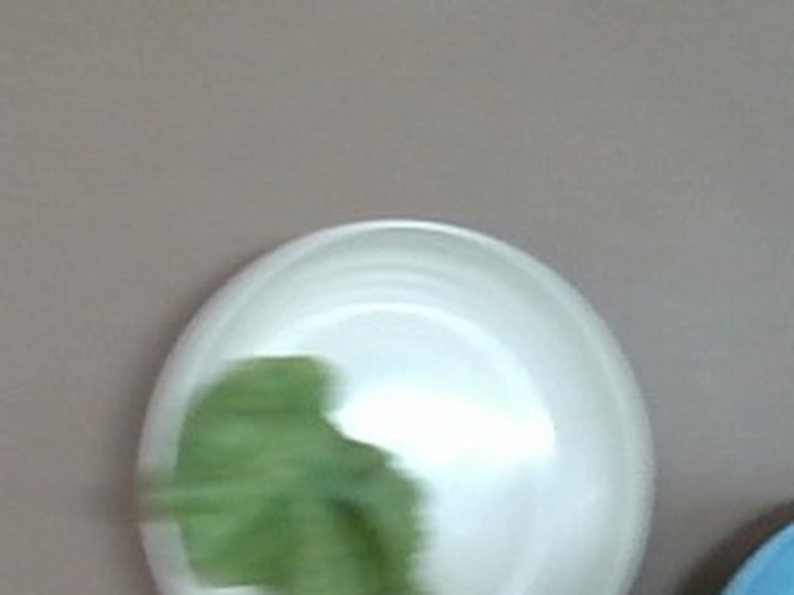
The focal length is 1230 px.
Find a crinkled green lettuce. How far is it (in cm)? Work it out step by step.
Pixel: (286, 504)
Opposite edges: (232, 583), (390, 462)
Apparent span = √((390 − 232)² + (583 − 462)²) = 199 px
Real span ≈ 7.7 cm
Distance from the camera = focal length × real span ÷ apparent span = 1230 × 7.7 ÷ 199 = 47.6 cm
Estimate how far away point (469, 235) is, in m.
0.47
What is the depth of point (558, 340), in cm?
49.4
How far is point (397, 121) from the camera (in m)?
0.49
